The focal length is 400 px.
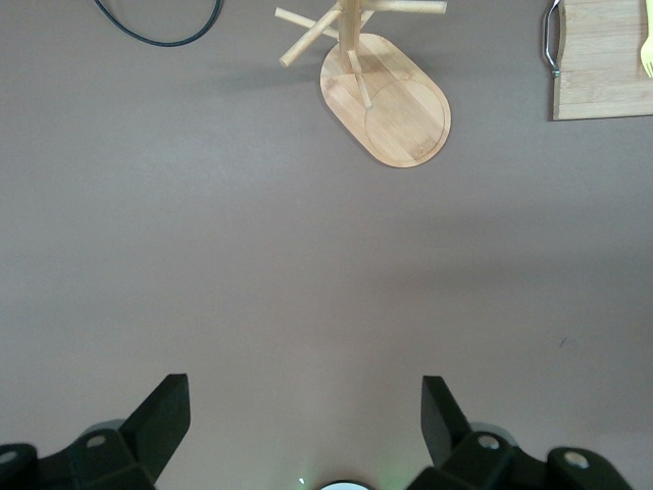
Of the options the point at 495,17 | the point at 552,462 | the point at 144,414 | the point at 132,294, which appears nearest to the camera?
the point at 552,462

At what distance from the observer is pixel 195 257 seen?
0.652 meters

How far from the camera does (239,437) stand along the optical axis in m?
0.710

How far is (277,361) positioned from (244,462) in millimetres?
212

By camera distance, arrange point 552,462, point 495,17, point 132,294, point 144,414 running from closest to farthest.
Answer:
point 552,462 → point 144,414 → point 495,17 → point 132,294

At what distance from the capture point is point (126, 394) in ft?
2.303

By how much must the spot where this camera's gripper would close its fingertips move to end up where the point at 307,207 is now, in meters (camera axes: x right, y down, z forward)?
(-0.025, -0.128, 0.467)

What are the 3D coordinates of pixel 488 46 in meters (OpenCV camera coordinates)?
(0.234, -0.300, 0.580)

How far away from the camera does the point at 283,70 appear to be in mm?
596

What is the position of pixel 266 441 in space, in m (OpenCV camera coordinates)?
(-0.114, 0.346, 0.710)

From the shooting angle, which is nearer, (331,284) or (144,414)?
(144,414)

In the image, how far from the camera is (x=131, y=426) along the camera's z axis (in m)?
0.115

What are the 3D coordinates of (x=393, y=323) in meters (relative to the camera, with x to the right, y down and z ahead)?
(0.106, 0.123, 0.662)

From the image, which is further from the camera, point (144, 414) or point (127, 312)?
point (127, 312)

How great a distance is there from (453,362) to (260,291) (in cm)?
34.8

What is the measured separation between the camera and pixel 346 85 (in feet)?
1.923

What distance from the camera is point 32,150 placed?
0.628 metres

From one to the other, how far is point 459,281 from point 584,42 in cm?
38.8

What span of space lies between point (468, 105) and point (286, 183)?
11.93 inches

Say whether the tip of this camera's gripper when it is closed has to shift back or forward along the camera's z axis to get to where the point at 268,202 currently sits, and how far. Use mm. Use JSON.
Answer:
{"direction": "forward", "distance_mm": 468}

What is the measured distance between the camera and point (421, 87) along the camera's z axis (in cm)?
58.3

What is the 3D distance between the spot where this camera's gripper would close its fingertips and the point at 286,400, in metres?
0.571

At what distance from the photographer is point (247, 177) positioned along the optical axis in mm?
626

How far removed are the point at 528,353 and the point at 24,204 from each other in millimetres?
872

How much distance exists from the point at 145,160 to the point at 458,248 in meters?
0.520

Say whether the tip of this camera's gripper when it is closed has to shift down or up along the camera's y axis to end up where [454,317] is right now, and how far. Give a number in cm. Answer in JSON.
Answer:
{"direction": "down", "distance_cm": 5.2}
